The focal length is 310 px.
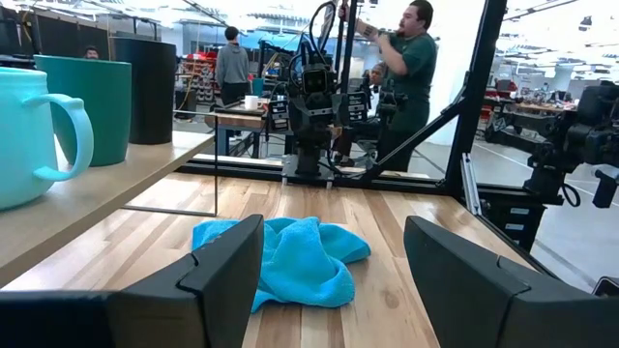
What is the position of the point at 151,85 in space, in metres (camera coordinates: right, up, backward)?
(-0.203, 0.115, -0.394)

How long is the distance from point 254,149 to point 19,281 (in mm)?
2381

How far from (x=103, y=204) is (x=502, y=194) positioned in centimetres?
83.3

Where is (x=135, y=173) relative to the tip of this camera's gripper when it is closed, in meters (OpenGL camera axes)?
(-0.183, 0.022, -0.196)

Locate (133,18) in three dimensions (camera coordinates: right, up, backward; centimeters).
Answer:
(-264.4, 234.8, -461.2)

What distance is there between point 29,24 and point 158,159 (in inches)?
206.18

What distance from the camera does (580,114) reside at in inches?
26.62

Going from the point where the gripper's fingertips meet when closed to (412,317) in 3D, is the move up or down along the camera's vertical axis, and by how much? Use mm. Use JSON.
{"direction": "down", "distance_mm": 142}

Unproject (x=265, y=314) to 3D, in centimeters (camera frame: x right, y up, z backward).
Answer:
(-5.0, -15.1, -34.0)

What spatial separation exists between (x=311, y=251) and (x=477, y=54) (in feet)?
1.934

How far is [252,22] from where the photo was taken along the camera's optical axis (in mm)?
4586

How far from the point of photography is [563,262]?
7.090ft

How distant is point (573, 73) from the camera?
4284 mm

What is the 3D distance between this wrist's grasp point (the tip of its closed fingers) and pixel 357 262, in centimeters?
36.8

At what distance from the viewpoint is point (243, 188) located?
0.700m

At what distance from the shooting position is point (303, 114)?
627mm

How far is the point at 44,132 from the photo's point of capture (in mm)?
220

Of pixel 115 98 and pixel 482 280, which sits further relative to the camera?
pixel 115 98

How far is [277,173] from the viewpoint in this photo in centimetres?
77.7

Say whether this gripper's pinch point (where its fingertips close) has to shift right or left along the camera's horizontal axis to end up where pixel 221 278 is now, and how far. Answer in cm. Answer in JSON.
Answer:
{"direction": "left", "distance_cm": 3.0}

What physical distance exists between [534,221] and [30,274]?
99.1 cm

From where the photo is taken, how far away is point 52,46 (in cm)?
419.2

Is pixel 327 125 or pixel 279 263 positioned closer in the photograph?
pixel 279 263

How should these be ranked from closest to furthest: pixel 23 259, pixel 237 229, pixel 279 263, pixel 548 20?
1. pixel 237 229
2. pixel 23 259
3. pixel 279 263
4. pixel 548 20

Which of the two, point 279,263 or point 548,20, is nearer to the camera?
point 279,263

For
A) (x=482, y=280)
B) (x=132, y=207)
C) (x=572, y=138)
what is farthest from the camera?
(x=572, y=138)

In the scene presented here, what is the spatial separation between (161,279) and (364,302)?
350mm
